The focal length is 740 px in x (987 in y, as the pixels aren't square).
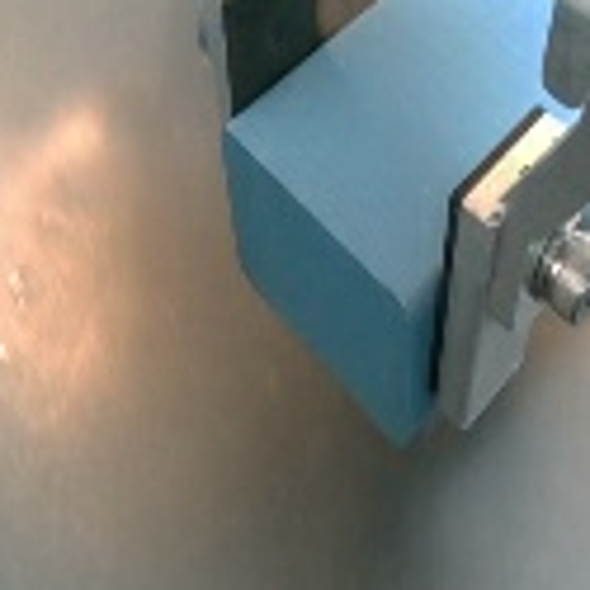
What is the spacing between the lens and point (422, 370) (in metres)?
0.139

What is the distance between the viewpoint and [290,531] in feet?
0.586

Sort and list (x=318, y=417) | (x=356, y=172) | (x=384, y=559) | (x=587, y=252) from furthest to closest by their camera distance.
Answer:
1. (x=318, y=417)
2. (x=384, y=559)
3. (x=356, y=172)
4. (x=587, y=252)

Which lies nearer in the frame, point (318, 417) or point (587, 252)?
point (587, 252)

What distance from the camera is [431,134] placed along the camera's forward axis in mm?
143

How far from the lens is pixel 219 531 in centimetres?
18.0

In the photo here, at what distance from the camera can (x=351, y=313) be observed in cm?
14.2

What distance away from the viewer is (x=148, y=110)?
10.22 inches

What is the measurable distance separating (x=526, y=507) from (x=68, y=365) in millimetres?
127

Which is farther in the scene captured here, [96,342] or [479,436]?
[96,342]

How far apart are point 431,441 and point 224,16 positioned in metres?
0.094

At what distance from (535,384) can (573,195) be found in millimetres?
94

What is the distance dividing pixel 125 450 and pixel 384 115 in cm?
9.6

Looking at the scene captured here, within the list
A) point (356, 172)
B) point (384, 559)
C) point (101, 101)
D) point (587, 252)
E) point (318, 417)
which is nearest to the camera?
point (587, 252)

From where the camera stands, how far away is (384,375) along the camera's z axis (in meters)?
0.142

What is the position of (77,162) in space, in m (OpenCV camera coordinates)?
(-0.070, -0.032, 0.249)

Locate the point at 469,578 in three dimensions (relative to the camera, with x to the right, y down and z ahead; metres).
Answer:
(0.042, 0.051, 0.170)

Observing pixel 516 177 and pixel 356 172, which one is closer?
pixel 516 177

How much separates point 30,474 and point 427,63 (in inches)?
4.89

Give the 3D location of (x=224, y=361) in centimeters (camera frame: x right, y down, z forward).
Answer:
(-1.9, 1.4, 20.6)

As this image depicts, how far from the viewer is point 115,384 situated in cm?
20.4

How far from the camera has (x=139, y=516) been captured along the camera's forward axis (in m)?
0.183

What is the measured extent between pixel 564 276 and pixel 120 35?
8.22 inches
